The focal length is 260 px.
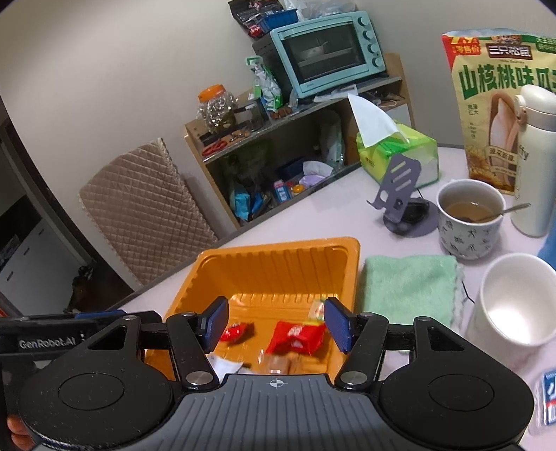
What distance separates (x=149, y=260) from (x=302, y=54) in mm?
1039

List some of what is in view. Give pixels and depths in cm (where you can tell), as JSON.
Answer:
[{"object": "tissue box", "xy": [400, 151]}, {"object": "larger red packet", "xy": [297, 338], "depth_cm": 24.0}, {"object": "white flask", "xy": [537, 158]}, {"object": "yellow-green candy", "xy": [316, 310], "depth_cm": 28.5}, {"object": "green cloth", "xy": [411, 288], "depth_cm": 23.7}, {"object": "small red candy", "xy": [236, 332], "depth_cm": 28.5}]

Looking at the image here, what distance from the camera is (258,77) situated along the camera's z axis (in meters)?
0.951

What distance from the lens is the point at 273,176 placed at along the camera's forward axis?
1.186 meters

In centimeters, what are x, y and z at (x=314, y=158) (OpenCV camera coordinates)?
(16.1, -30.3, 114.7)

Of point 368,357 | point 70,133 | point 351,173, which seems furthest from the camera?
point 70,133

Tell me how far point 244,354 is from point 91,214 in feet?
3.115

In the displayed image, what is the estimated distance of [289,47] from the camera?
2.587ft

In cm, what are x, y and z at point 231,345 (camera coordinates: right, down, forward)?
(-5.7, 14.7, 29.5)

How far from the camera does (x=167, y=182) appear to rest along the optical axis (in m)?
0.934

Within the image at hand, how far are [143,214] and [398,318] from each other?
991mm

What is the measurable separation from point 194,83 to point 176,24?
12.61 inches

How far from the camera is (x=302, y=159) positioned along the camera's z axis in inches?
44.00

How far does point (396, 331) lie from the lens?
0.080 meters

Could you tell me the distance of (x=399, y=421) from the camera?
38mm

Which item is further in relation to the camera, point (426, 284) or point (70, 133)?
point (70, 133)

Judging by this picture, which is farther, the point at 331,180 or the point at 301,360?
the point at 331,180

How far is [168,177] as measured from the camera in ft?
3.035
